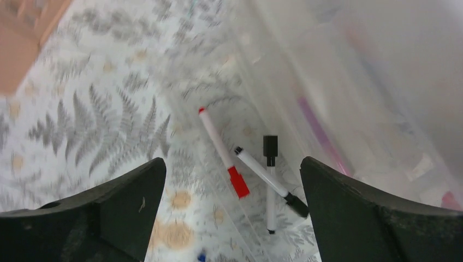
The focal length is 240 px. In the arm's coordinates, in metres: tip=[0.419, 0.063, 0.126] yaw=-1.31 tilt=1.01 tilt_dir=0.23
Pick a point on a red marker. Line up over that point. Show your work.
Red marker: pixel (238, 183)
Where the gripper would land: (228, 164)
Error right in the picture: about 0.011 m
Error up in the picture: about -0.020 m
Picture right, in the arm's axes = (cos(yaw), sin(yaw)) = (cos(-1.31), sin(-1.31)) = (0.258, -0.966)
Picture up, in the arm's axes = (-sin(yaw), cos(yaw)) = (0.966, 0.258)
Move = error right * picture right + error up * picture up = 0.011 * (0.258, -0.966) + (-0.020) * (0.966, 0.258) = (-0.016, -0.016) m
Goal = tip + move = (0.419, 0.063) + (-0.016, -0.016) = (0.403, 0.047) m
Length of the move = sqrt((-0.016)^2 + (-0.016)^2) = 0.023 m
Already lined up (within 0.02 m)? 0.023 >= 0.02, so no
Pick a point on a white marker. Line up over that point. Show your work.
White marker: pixel (295, 202)
Where the gripper would land: (228, 164)
Error right in the picture: about 0.073 m
Error up in the picture: about -0.040 m
Picture right, in the arm's axes = (cos(yaw), sin(yaw)) = (cos(-1.31), sin(-1.31)) = (0.258, -0.966)
Picture up, in the arm's axes = (-sin(yaw), cos(yaw)) = (0.966, 0.258)
Move = error right * picture right + error up * picture up = 0.073 * (0.258, -0.966) + (-0.040) * (0.966, 0.258) = (-0.020, -0.081) m
Goal = tip + move = (0.419, 0.063) + (-0.020, -0.081) = (0.399, -0.018) m
Length of the move = sqrt((-0.020)^2 + (-0.081)^2) = 0.083 m
Already lined up (within 0.02 m)? 0.083 >= 0.02, so no
